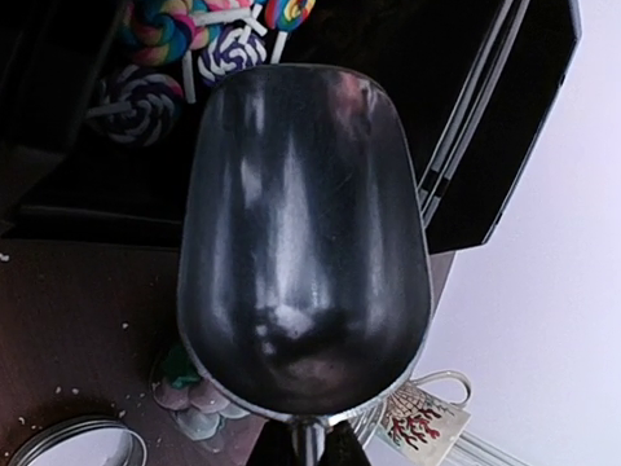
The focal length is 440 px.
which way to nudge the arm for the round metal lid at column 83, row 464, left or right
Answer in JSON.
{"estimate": "left"}
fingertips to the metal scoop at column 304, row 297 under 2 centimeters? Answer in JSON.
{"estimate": false}
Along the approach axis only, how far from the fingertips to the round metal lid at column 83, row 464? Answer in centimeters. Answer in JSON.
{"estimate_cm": 5.4}
